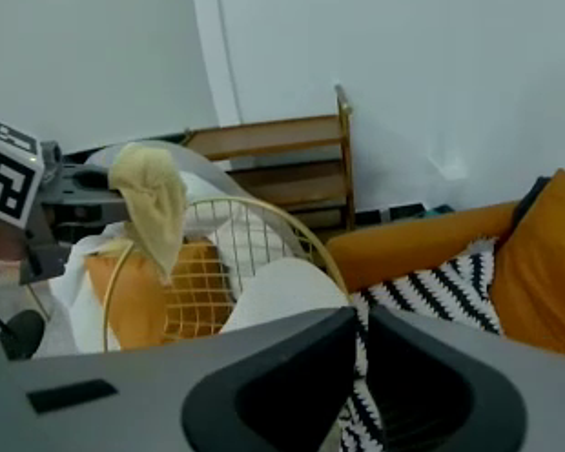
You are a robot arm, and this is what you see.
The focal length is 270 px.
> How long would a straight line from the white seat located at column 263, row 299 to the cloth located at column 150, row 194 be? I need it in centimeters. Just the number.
33.4
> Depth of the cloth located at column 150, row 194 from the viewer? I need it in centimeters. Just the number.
33.1
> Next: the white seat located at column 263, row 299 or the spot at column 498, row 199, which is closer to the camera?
white seat located at column 263, row 299
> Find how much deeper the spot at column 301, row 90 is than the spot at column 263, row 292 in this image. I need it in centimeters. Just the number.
54.1
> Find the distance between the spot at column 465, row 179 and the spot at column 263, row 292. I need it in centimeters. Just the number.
105.9
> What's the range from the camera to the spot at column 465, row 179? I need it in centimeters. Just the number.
107.5
